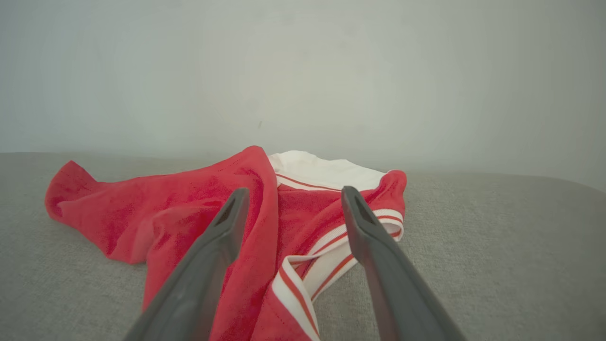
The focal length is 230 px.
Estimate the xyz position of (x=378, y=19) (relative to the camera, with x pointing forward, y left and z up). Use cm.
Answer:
(31.4, -10.2, 23.1)

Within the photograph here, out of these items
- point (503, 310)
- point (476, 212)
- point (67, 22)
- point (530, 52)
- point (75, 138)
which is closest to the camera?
point (503, 310)

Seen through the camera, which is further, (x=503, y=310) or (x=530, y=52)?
(x=530, y=52)

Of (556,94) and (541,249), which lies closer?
(541,249)

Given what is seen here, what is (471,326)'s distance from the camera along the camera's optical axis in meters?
0.14

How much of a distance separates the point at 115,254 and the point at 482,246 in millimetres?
305

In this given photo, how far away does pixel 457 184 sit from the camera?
26.4 cm

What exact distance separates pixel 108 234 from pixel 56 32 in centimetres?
44.6

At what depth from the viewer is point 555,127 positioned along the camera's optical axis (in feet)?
1.16

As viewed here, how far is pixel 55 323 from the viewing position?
14.6 centimetres

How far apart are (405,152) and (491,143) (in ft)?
0.46

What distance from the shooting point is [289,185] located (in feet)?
0.89

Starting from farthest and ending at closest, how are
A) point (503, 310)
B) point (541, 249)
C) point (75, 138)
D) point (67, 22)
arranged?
1. point (75, 138)
2. point (67, 22)
3. point (541, 249)
4. point (503, 310)

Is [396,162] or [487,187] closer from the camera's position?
[487,187]

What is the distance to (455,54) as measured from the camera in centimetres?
32.2

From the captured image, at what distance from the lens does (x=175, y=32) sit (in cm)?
35.8

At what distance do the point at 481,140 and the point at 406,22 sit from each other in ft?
0.75

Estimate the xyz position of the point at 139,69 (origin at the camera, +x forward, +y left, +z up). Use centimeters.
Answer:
(39.9, 29.0, 20.9)

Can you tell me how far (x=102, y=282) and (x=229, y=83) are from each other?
336 millimetres

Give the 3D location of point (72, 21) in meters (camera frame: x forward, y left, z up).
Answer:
(0.367, 0.396, 0.284)

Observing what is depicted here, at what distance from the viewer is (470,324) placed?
0.14m

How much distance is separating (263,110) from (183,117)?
0.16 meters

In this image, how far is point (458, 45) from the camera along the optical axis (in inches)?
12.42
